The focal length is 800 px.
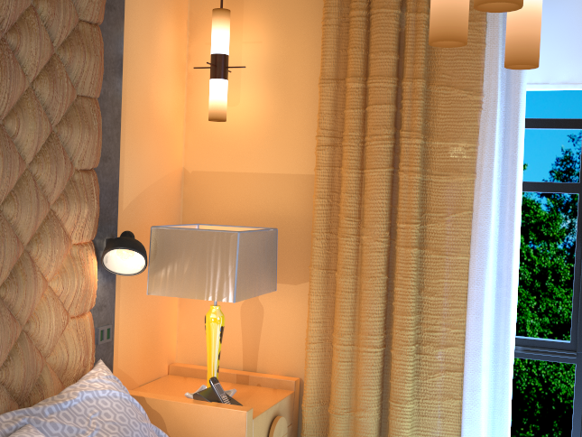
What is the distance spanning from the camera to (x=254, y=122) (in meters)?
4.02

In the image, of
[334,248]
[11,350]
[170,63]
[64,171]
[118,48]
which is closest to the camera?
[11,350]

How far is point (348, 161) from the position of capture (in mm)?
3631

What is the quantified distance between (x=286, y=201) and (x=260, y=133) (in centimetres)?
37

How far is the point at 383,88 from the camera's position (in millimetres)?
3574

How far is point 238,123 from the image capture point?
4.05 meters

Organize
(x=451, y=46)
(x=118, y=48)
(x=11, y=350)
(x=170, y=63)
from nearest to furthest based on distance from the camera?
(x=451, y=46), (x=11, y=350), (x=118, y=48), (x=170, y=63)

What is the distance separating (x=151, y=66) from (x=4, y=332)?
1574 mm

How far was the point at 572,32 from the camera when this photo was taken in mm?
3726

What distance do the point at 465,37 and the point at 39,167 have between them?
1729 millimetres

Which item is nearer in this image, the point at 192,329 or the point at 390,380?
the point at 390,380

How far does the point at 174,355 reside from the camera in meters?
4.17

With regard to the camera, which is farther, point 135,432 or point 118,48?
point 118,48

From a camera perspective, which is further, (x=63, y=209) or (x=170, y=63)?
(x=170, y=63)

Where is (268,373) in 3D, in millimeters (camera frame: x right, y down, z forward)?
(-114, 780, 4022)

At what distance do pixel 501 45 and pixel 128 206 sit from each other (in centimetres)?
180

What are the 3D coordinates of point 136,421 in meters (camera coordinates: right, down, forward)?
(-0.59, 0.77, 3.04)

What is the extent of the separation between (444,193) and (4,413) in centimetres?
202

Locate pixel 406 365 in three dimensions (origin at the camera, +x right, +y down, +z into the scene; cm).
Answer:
(51, 65, 356)

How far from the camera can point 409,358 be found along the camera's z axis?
3562 millimetres

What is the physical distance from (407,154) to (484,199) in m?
0.39

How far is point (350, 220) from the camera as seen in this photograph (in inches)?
143

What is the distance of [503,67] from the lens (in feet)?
11.6
